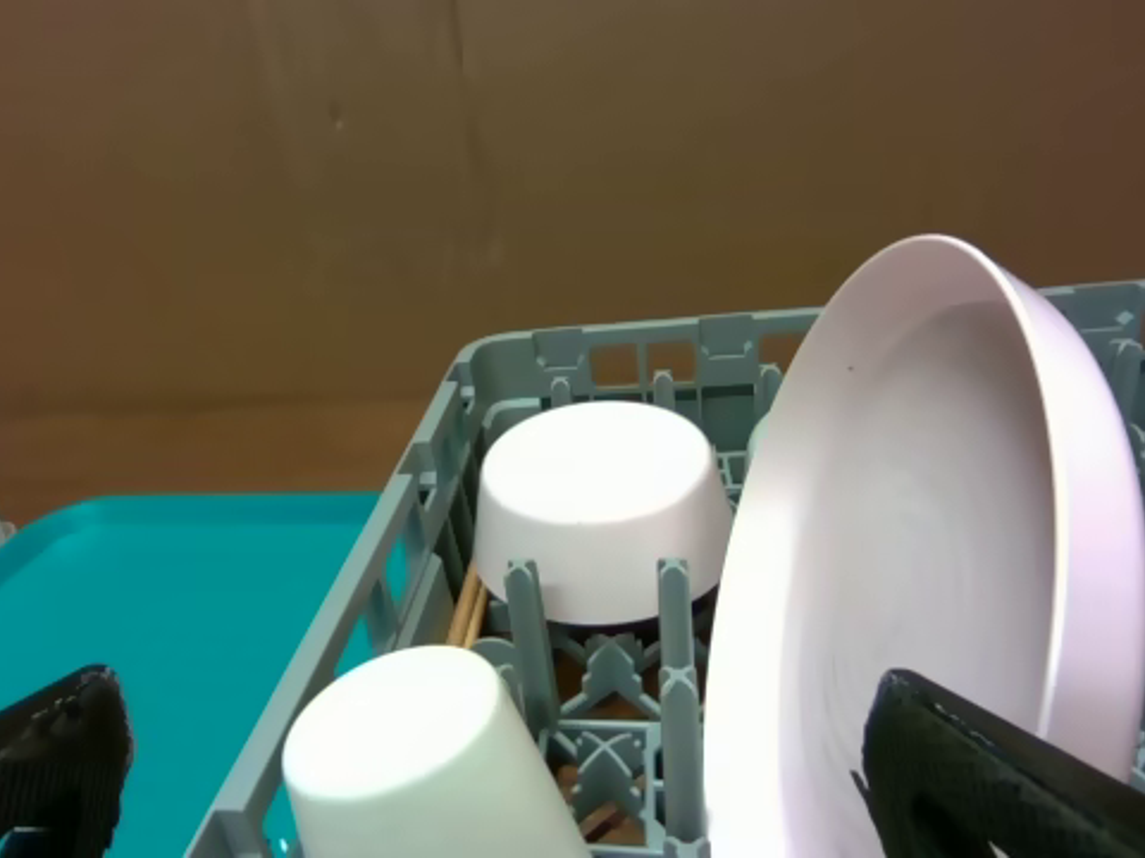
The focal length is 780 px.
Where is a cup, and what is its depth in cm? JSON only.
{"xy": [418, 778], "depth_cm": 16.2}
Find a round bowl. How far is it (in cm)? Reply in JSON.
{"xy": [604, 501], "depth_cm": 30.1}
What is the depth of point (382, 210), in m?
0.599
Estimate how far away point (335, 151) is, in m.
0.584
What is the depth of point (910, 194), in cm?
51.8
